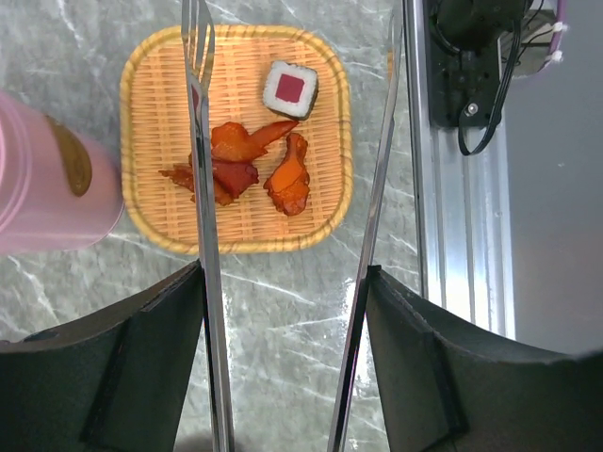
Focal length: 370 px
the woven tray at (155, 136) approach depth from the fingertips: 19 cm.
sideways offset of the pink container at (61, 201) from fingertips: 15 cm left.
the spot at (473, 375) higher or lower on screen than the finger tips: Lower.
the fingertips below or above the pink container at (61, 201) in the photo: Below.
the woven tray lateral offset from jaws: 12 cm left.
